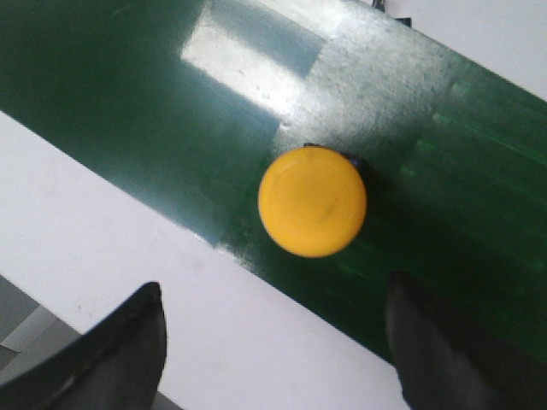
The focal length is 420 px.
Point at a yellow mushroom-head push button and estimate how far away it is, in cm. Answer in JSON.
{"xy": [312, 196], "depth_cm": 14.4}
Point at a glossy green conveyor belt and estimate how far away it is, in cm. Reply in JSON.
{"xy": [111, 79], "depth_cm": 23.7}
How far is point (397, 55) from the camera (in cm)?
20.5
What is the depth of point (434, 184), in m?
0.21
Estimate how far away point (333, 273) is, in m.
0.22
